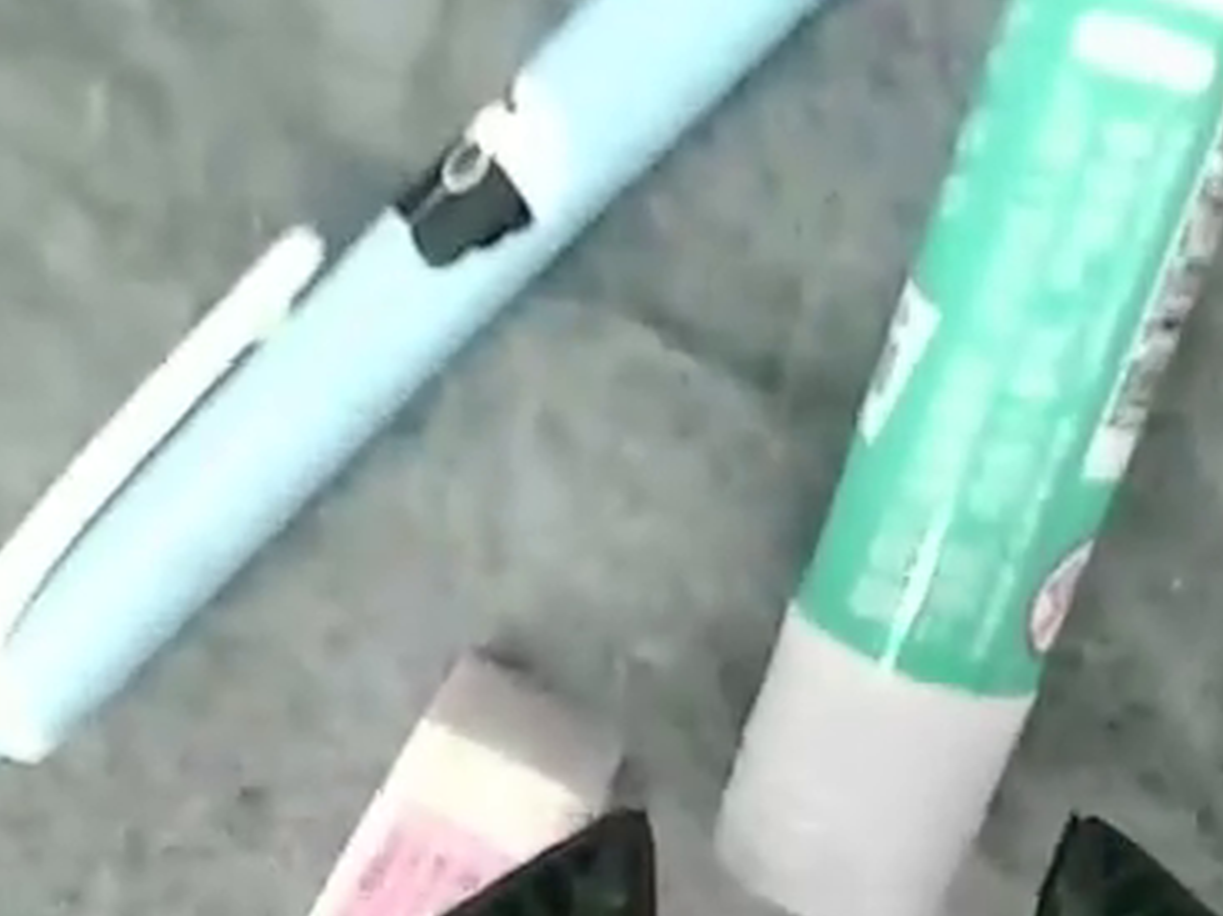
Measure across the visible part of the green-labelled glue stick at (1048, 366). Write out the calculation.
Physical span ≈ 2.1 cm
Endpoints: (896, 304), (1149, 407)
Span in the image = √((1149 - 896)² + (407 - 304)²) = 273 px
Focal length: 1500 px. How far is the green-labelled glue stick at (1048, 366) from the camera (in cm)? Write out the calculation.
Distance = focal length × physical span / span in the image = 1500 × 2.1 / 273 = 11.5 cm
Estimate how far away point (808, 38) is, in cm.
11.4
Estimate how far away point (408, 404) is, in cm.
12.4
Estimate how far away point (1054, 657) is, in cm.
13.1
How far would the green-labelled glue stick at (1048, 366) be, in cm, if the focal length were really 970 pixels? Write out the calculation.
Distance = focal length × physical span / span in the image = 970 × 2.1 / 273 = 7.5 cm
